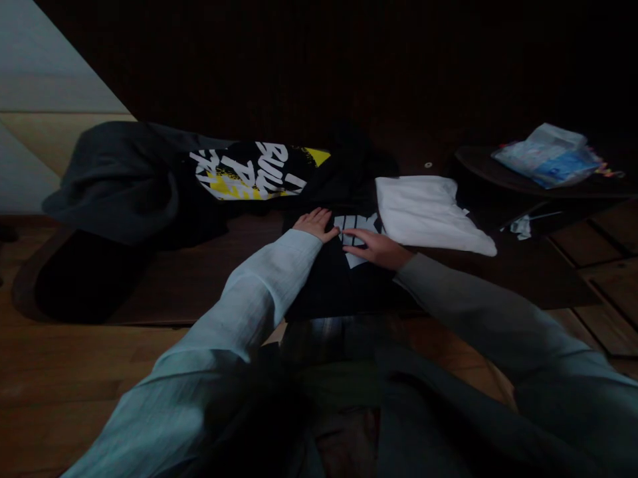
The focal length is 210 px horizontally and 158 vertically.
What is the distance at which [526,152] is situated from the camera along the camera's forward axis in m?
0.374

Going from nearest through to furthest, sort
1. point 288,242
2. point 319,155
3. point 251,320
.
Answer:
point 251,320 → point 288,242 → point 319,155

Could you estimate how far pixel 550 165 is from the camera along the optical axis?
0.336 meters

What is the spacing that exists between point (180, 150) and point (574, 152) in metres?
0.713

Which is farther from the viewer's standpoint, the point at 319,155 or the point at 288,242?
the point at 319,155

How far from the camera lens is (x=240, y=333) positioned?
0.245 meters

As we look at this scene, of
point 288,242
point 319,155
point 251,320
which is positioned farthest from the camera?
point 319,155

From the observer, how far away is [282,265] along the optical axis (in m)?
0.329

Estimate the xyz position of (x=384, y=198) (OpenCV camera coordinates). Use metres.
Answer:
(0.156, -0.128, 0.477)

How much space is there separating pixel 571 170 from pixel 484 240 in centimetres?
20.4

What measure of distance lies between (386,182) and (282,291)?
416mm

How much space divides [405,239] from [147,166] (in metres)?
0.491

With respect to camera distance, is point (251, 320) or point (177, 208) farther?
point (177, 208)

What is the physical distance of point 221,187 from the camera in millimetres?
431

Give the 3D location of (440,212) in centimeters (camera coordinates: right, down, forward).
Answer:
(28.1, -8.2, 45.7)

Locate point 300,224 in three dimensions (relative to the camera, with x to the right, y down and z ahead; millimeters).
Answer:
(-35, -39, 429)

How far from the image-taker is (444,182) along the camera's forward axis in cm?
53.0

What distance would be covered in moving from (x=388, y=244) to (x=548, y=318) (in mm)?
220

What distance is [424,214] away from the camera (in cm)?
44.8

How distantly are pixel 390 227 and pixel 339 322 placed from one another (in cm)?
33.3

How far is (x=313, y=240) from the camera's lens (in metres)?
0.389

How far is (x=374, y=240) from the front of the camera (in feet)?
1.064
